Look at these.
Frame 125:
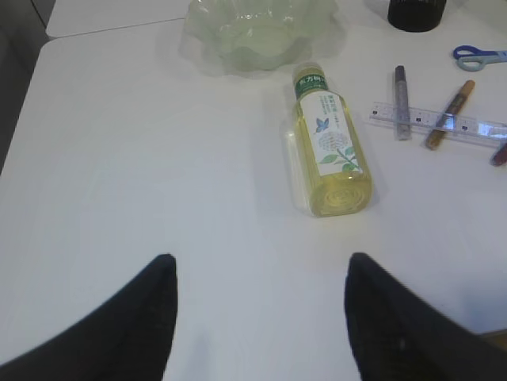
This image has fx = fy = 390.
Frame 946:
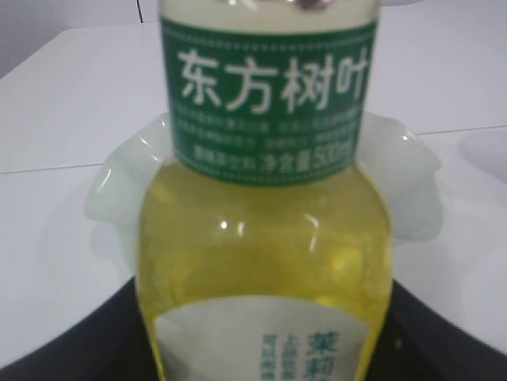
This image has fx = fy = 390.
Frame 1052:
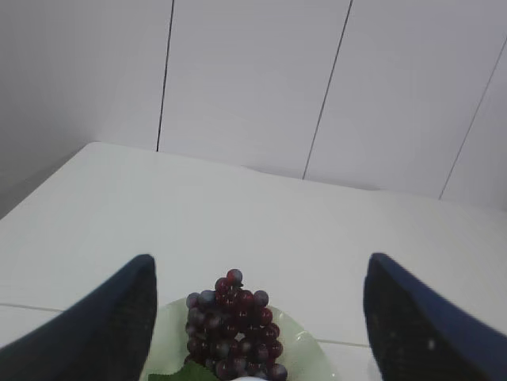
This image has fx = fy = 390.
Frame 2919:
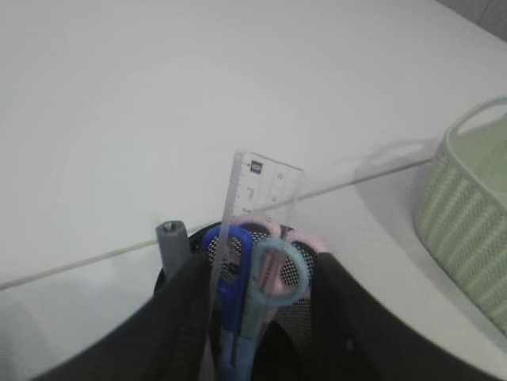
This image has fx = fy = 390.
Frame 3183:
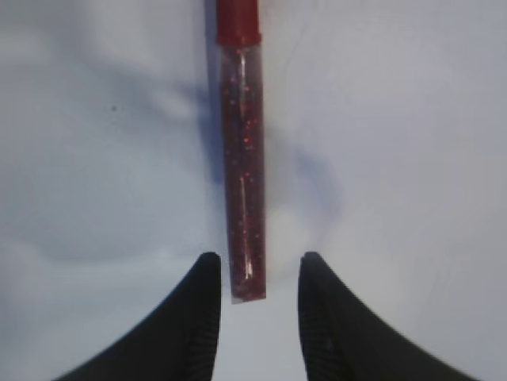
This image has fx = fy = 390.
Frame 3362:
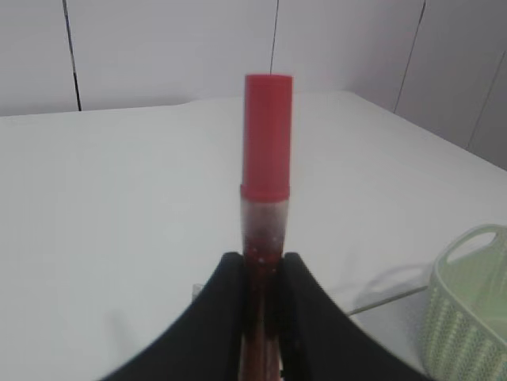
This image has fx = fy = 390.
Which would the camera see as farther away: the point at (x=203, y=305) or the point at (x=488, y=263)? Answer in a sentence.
I think the point at (x=488, y=263).
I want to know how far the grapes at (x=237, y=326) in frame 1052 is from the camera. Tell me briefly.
About 387 millimeters.
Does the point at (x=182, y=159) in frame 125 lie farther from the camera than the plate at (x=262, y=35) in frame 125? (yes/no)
No
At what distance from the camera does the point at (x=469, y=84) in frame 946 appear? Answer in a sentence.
The depth is 478 millimeters.
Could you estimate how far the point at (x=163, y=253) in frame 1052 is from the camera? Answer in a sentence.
The depth is 616 millimeters.
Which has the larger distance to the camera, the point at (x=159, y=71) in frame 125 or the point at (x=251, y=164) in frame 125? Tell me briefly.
the point at (x=159, y=71) in frame 125
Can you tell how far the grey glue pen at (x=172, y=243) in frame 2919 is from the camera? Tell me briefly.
Approximately 150 millimeters.
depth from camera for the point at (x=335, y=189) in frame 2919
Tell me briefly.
Somewhere near 353 millimeters.
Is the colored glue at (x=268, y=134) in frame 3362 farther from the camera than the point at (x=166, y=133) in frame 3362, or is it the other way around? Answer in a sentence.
I think the point at (x=166, y=133) in frame 3362.
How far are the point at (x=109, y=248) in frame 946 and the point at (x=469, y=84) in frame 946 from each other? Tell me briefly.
Approximately 448 millimeters.
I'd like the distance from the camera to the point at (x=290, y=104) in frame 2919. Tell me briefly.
Approximately 437 millimeters.
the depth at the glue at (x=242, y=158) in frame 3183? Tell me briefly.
129 millimeters from the camera.
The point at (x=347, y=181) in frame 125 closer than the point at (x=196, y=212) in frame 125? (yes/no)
Yes
